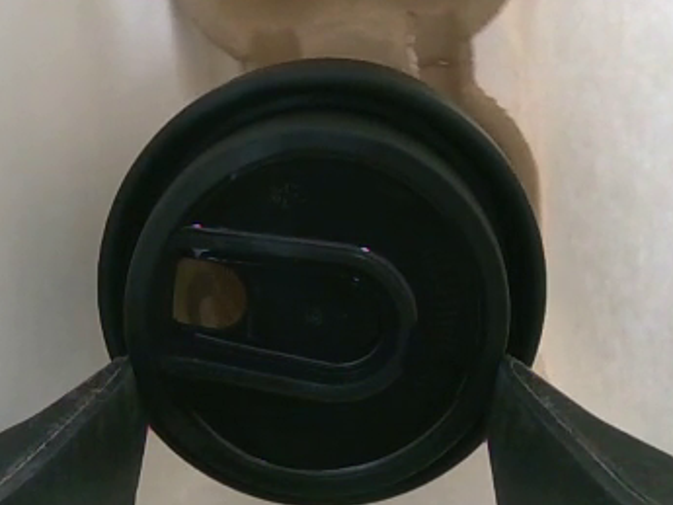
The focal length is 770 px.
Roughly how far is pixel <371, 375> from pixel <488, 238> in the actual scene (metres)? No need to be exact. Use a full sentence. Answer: Between pixel <371, 375> and pixel <488, 238>, the distance is 0.03 metres.
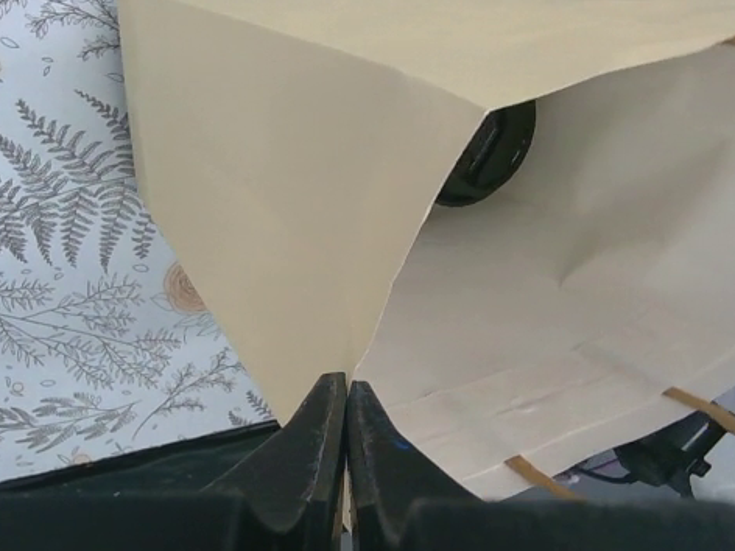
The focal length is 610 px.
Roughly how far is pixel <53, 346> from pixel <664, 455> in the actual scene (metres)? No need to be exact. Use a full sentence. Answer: Between pixel <53, 346> and pixel <664, 455>, the distance is 0.48 metres.
